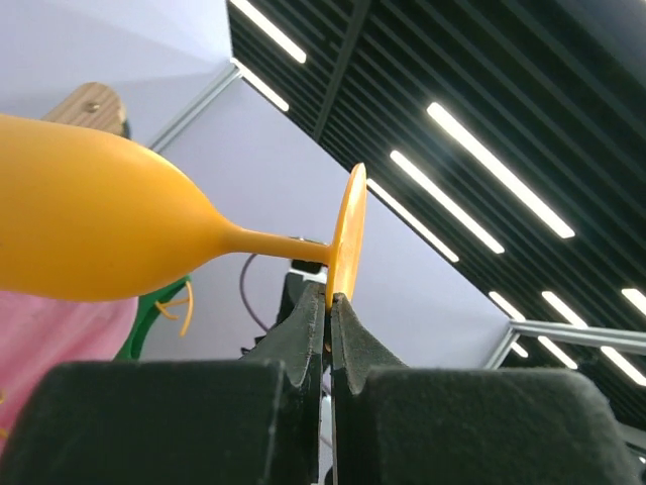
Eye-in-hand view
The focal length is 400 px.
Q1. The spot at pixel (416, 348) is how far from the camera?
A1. around 102cm

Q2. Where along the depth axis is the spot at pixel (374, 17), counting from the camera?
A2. around 207cm

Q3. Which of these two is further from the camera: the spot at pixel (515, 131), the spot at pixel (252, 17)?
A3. the spot at pixel (252, 17)

